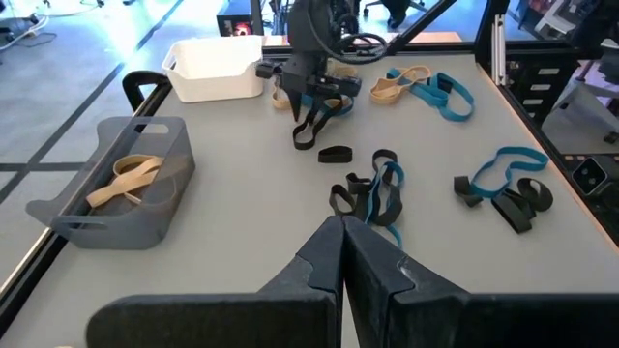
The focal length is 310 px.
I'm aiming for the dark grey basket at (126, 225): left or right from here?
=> left
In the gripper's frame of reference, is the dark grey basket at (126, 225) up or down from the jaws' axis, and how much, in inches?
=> down 4.8 inches
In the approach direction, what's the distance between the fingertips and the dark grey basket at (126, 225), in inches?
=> 8.9 inches
